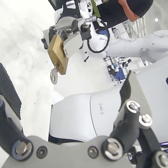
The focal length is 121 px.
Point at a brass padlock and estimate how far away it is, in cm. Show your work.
Location: (58, 53)
Opposite edges: (52, 37), (64, 74)
Span in pixels = √((64 - 52)² + (74 - 37)²) = 39 px
True span ≈ 5.0 cm
Depth = focal length × true span / span in pixels = 121 × 5.0 / 39 = 15.5 cm
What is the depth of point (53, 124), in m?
0.48
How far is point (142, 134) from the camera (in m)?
0.07
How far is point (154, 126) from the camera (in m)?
0.32
